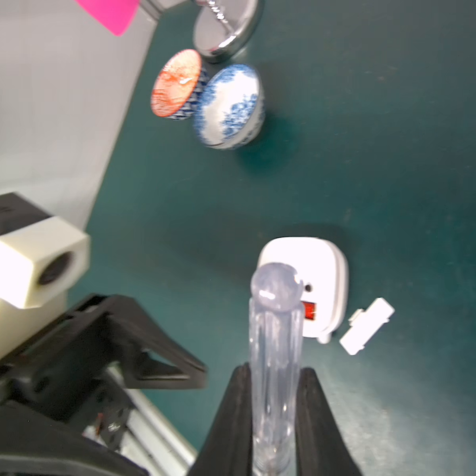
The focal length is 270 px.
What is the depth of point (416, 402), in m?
0.228
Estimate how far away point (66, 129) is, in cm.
61.0
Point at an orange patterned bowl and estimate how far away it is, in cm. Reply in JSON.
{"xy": [182, 80], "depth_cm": 45.0}
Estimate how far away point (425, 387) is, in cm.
22.7
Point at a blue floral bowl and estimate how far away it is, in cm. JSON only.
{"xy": [229, 114], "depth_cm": 39.0}
